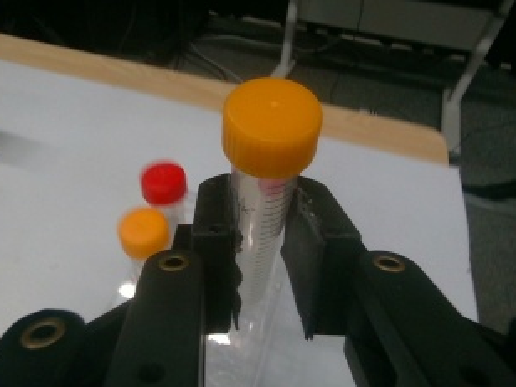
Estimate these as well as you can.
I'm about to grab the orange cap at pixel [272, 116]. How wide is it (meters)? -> Just about 0.016 m.
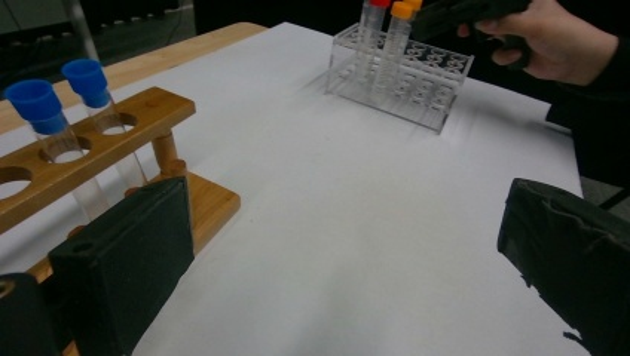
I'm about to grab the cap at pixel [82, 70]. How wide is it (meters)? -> Just about 0.015 m.
